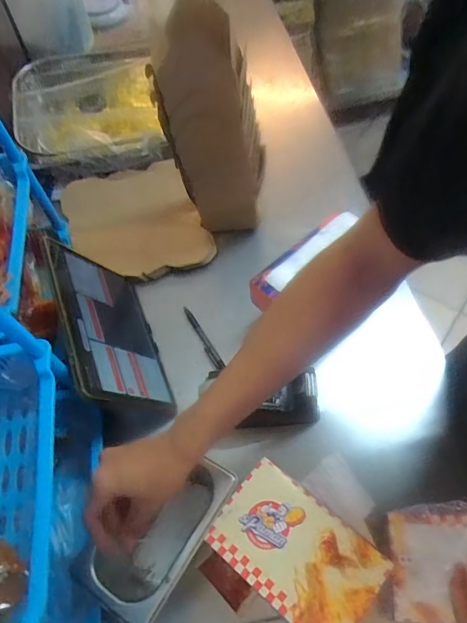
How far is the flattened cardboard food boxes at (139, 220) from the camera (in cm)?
78.0
